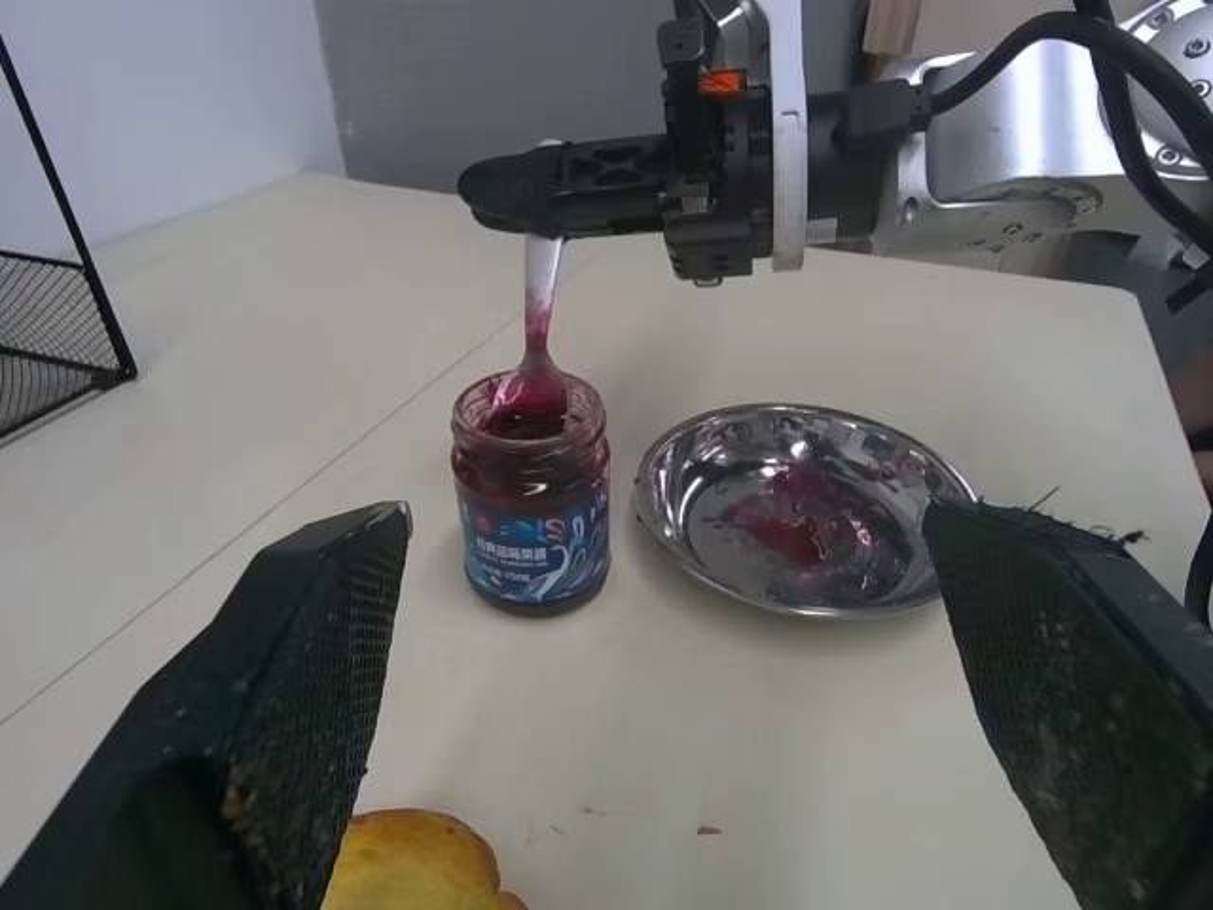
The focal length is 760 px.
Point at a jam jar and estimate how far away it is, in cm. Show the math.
Location: (531, 497)
Edges: (457, 495), (607, 495)
Apparent size = 607 - 457 = 150 px
Real size ~ 5.2 cm
Distance = focal length * real size / apparent size = 760 * 5.2 / 150 = 26.3 cm
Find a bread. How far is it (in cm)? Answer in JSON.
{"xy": [408, 865], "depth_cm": 18.4}
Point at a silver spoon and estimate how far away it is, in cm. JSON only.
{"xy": [541, 302], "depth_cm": 26.2}
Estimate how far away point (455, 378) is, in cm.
42.5
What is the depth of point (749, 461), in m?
0.346
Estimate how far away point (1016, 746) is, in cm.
7.9
